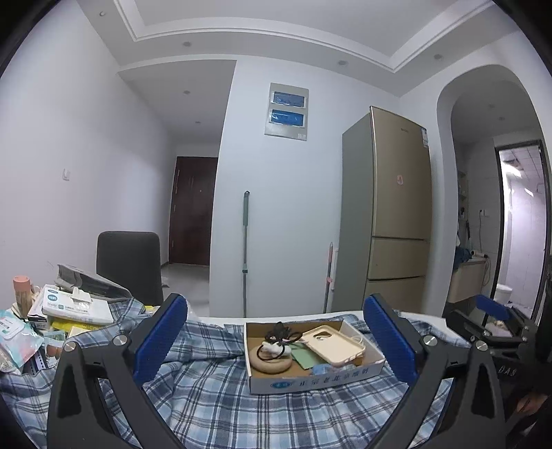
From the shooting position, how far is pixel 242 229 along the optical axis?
147.1 centimetres

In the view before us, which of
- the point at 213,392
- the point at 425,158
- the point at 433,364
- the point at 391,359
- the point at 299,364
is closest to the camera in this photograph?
the point at 433,364

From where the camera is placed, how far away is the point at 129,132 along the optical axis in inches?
73.45

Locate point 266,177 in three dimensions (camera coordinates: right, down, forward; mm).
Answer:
(-69, -397, 1483)

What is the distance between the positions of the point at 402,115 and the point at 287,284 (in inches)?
79.74

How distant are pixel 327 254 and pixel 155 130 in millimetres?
2985

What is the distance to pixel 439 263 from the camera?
1.29 meters

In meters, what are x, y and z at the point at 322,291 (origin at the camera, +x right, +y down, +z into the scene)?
(0.366, 0.455, 1.585)

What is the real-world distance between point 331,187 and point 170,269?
3.19m

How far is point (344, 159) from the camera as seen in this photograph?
1511 mm

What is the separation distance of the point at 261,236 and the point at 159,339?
1417mm

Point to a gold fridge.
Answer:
(400,207)

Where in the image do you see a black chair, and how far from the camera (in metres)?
(129, 264), 0.850 metres

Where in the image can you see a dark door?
[193, 211]

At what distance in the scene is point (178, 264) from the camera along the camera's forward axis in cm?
389.9

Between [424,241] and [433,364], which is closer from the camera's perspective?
[433,364]

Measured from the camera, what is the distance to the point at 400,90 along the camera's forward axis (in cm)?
153.2

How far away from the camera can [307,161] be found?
4.995 ft

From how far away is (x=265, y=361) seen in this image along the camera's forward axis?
318 millimetres

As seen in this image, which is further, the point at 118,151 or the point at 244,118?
the point at 118,151
